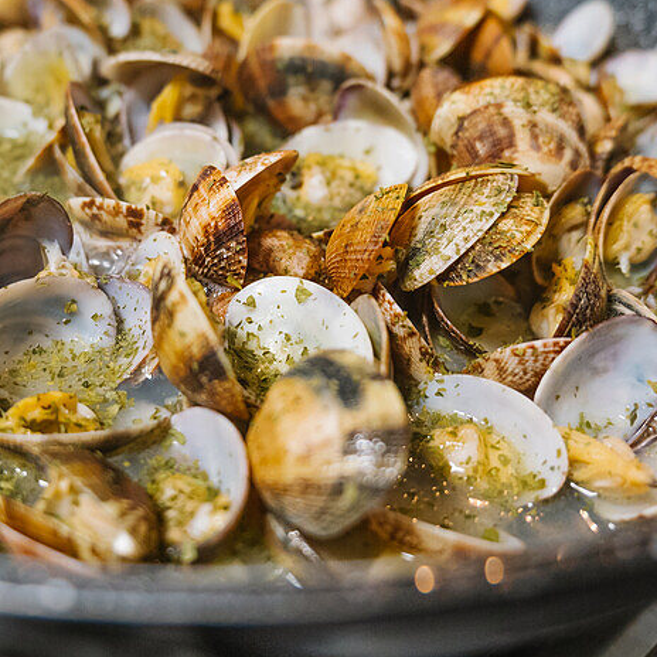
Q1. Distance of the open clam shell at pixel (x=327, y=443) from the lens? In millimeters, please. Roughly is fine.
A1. Approximately 189 mm.

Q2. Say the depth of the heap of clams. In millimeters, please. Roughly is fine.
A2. About 238 mm.

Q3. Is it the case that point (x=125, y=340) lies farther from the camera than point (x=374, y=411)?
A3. Yep.

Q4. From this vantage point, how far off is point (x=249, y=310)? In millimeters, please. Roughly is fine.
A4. The depth is 231 mm.

